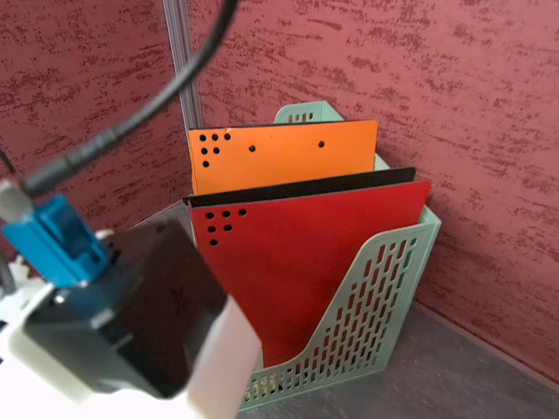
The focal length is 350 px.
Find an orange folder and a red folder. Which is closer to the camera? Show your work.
Orange folder: at (245, 157), depth ≈ 43.0 cm
Red folder: at (279, 249), depth ≈ 35.0 cm
Comparison: 35.0 < 43.0
Answer: red folder
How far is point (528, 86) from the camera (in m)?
0.389
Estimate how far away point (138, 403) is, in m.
0.077
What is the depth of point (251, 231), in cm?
33.1
